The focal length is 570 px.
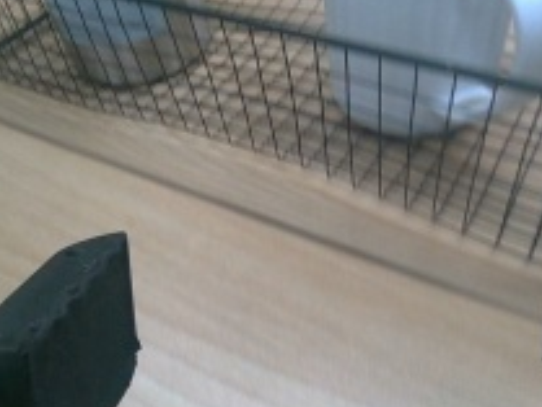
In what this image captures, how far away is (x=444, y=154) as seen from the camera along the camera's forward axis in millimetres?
260

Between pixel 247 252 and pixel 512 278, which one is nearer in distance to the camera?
pixel 512 278

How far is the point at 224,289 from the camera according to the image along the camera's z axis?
224 millimetres

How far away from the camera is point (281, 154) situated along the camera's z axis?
0.28 metres

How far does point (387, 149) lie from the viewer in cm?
26.8

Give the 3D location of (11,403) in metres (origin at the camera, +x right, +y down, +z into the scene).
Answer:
(-0.029, 0.022, 0.063)

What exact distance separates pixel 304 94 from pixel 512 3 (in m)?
0.14

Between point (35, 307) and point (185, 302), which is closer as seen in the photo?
point (35, 307)

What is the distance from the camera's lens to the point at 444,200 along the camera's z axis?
0.24 meters

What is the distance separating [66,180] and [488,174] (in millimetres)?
201

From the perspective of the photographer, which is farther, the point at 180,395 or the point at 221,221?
the point at 221,221

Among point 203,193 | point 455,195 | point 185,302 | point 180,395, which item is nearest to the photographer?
point 180,395

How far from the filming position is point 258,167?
0.27 meters

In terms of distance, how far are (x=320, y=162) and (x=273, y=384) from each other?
114 mm

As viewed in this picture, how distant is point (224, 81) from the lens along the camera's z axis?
325mm

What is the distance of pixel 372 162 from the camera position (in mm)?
263

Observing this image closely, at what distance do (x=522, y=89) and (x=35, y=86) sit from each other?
0.941ft

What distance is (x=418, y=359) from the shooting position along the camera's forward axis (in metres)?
0.19

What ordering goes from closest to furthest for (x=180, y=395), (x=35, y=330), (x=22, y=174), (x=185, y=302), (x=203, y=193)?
(x=35, y=330), (x=180, y=395), (x=185, y=302), (x=203, y=193), (x=22, y=174)

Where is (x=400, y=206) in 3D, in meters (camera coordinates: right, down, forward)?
(0.056, 0.001, 0.242)

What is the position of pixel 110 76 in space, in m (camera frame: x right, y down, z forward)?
(-0.091, -0.072, 0.328)

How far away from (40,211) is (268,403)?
0.15 m

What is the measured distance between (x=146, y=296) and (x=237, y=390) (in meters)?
0.06
